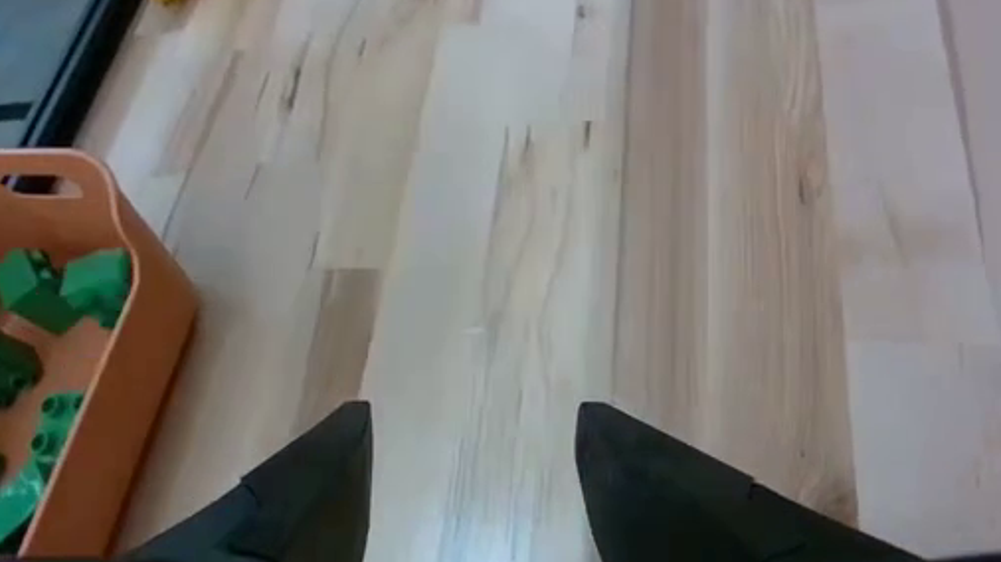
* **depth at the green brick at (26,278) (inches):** 12
